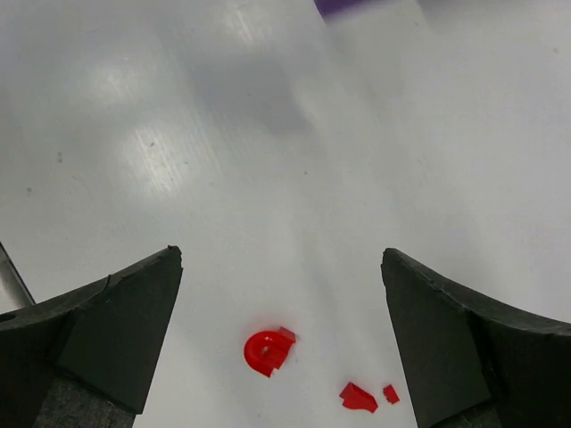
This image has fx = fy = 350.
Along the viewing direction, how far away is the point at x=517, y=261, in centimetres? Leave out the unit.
35.2
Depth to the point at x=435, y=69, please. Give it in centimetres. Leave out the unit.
32.9
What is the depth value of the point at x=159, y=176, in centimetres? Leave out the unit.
32.1
